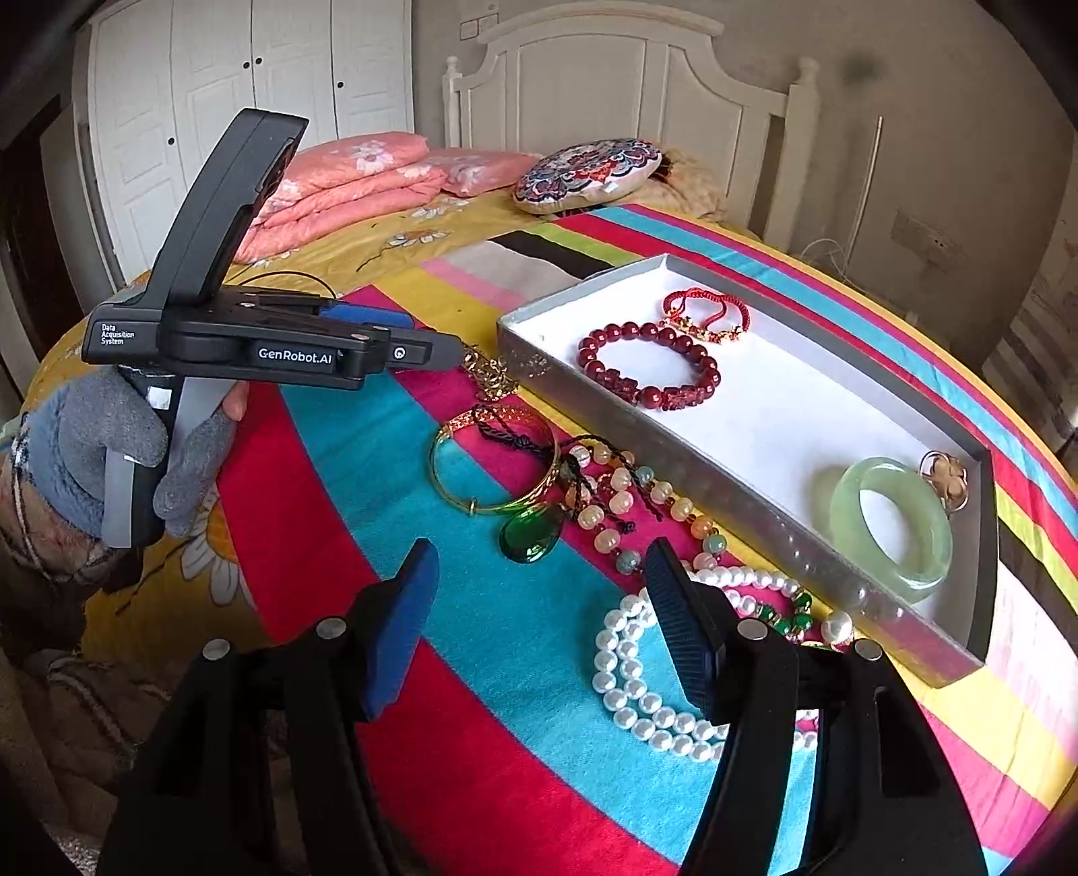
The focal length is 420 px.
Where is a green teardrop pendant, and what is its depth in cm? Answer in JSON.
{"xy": [529, 534], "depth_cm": 15.7}
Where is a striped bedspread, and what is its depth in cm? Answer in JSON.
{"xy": [503, 767], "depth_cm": 10.2}
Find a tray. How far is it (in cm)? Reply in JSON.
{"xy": [802, 405], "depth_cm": 21.4}
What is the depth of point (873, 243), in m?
0.693
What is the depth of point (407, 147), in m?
0.962
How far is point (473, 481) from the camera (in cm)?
18.0
